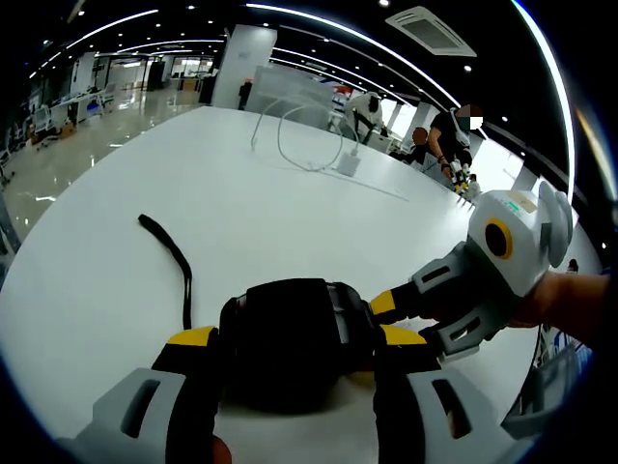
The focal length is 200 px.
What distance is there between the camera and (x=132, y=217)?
7.20 inches

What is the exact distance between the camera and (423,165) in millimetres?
1257

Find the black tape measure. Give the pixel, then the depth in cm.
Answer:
[288, 324], 7.6 cm

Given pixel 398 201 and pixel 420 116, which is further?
pixel 420 116

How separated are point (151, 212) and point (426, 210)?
0.671 m

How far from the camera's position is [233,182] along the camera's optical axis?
307mm

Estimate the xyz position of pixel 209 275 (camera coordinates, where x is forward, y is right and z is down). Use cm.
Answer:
(17.3, -8.9, 3.7)

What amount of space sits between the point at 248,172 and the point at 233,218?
14.0 cm

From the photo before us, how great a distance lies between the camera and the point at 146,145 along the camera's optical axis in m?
0.328

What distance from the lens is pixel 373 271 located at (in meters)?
0.252

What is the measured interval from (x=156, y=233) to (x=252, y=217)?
12.1cm

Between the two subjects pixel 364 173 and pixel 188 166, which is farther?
pixel 364 173

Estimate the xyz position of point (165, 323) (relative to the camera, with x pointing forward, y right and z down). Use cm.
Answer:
(12.2, -10.9, 6.8)

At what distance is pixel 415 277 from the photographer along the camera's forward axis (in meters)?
0.148

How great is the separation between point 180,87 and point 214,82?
45.61 inches

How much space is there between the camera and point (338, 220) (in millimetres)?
317

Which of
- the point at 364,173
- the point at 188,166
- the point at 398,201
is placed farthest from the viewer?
the point at 364,173

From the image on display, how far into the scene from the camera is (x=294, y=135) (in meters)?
0.669
